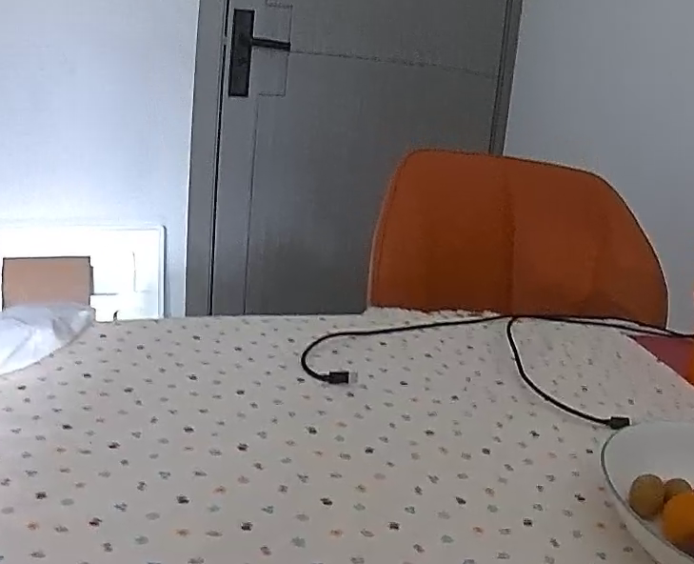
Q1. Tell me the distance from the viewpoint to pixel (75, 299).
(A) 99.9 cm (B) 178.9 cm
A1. B

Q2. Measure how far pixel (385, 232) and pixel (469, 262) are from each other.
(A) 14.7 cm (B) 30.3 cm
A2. A

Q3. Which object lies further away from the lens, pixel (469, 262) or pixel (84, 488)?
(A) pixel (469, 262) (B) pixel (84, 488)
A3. A

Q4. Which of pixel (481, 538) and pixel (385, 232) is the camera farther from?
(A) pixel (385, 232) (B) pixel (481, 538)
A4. A

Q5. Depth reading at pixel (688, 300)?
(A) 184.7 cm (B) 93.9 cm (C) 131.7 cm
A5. C

